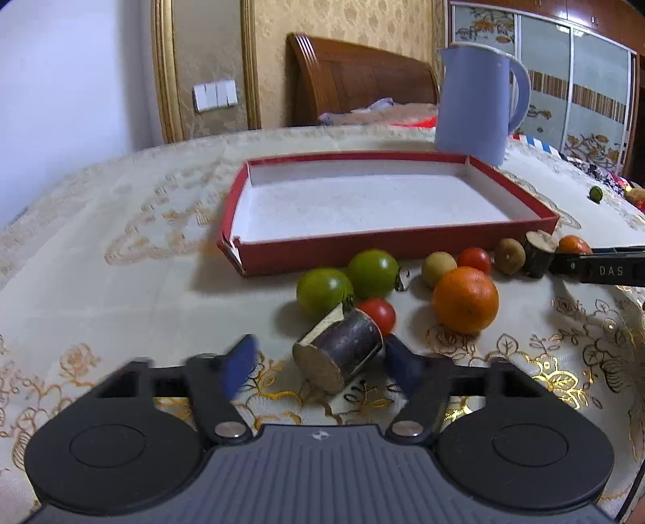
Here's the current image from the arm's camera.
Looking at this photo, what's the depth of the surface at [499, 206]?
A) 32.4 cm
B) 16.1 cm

A

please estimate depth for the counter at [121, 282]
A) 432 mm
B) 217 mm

B

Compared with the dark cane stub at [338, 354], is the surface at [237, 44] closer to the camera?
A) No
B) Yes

A

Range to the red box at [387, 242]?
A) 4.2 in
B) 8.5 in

B

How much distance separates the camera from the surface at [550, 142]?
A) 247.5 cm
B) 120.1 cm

A

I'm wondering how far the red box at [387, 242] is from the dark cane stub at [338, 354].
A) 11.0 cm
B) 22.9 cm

A

